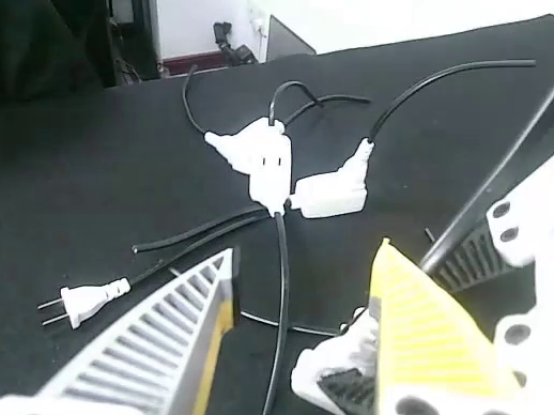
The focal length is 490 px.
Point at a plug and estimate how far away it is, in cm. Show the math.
Pixel: (80, 302)
Edge pixels: (74, 288), (93, 314)
Size in pixels = sqrt((93 - 74)**2 + (314 - 288)**2) = 32 px
Actual size ~ 2.0 cm
Depth = focal length * actual size / size in pixels = 490 * 2.0 / 32 = 30.6 cm
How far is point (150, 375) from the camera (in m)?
0.085
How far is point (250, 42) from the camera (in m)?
1.495
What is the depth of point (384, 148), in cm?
43.7
